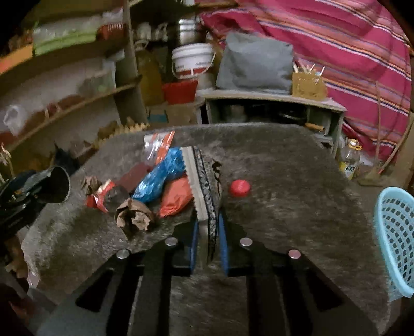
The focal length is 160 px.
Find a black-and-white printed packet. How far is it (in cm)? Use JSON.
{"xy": [204, 186], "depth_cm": 11.4}
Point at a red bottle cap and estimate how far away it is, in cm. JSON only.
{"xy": [240, 188], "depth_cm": 24.0}
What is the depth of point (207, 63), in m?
0.876
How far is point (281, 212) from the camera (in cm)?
20.0
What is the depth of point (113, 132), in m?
0.836
